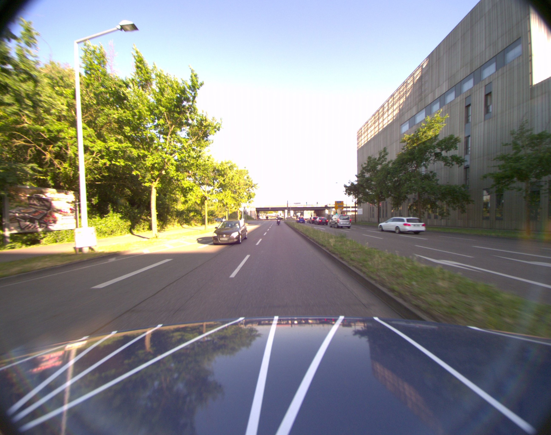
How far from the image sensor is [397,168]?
23.1 metres

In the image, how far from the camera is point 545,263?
655 cm

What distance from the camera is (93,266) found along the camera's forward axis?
24.4ft

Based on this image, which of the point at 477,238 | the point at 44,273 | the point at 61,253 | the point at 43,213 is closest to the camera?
the point at 44,273

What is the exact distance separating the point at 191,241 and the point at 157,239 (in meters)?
2.17

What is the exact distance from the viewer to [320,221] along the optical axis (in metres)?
34.9

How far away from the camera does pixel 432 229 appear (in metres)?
14.9

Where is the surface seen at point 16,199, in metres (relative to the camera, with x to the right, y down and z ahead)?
(-15.34, -1.21, 11.41)

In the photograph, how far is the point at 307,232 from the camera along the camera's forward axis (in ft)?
51.5

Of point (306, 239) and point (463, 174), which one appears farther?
point (463, 174)

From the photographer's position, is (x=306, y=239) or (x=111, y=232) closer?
(x=306, y=239)

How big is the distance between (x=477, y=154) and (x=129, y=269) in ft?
115

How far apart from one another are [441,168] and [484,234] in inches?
692

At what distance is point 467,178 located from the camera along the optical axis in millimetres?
24915

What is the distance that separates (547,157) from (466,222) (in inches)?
594

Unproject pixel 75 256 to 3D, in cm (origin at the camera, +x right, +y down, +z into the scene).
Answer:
(-938, 171, 902)

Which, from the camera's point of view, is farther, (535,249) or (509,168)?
(509,168)

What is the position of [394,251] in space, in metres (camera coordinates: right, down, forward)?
(5.23, 1.41, 8.59)

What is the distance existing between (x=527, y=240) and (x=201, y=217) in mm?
41209

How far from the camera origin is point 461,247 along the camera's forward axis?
9.87 metres

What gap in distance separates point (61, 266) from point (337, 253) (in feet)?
32.8

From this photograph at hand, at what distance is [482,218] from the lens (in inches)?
898

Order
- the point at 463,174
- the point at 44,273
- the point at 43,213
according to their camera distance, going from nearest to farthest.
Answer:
1. the point at 44,273
2. the point at 43,213
3. the point at 463,174
